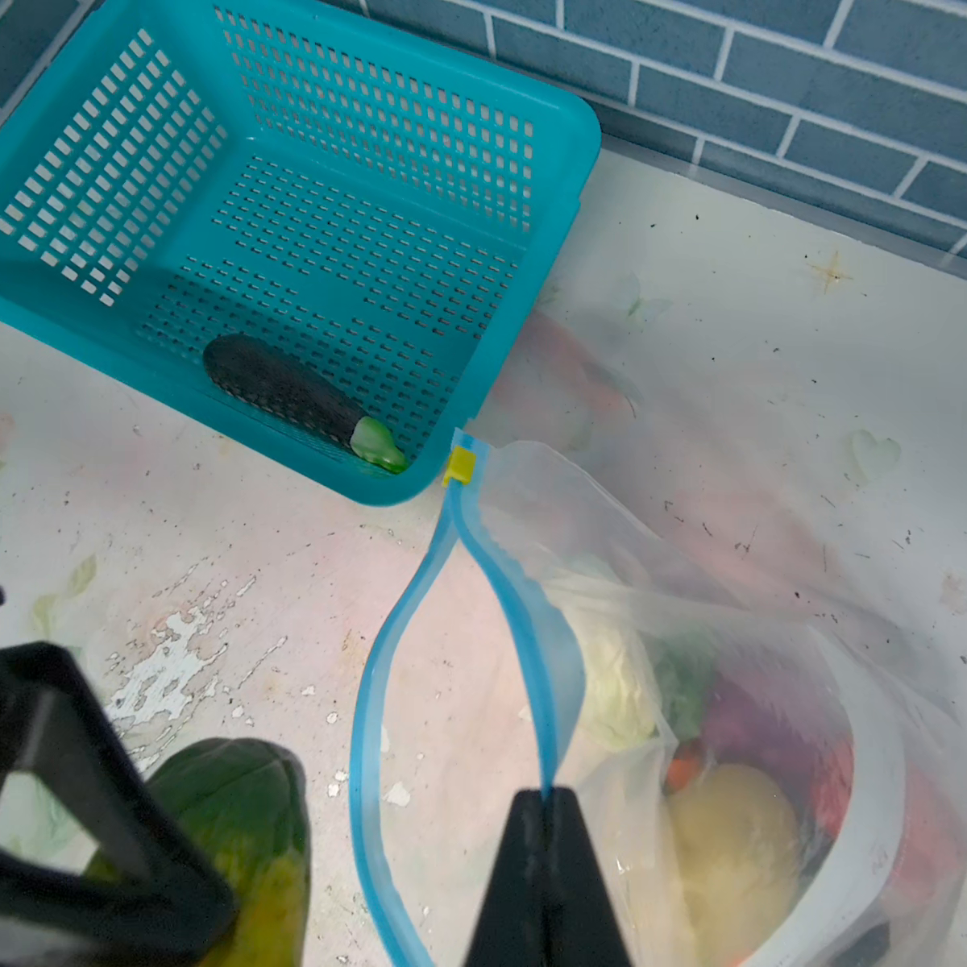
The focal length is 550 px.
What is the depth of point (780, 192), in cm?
45.6
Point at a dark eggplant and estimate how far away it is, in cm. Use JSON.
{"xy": [288, 388], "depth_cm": 37.2}
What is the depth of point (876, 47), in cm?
34.0
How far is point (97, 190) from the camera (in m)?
0.391
